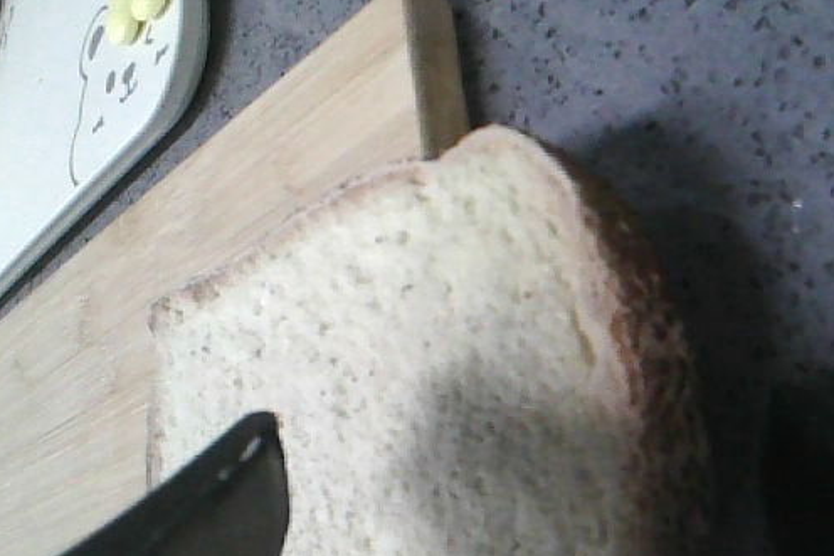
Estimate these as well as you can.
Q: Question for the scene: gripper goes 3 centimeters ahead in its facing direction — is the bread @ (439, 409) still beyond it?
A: no
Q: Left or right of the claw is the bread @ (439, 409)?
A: left
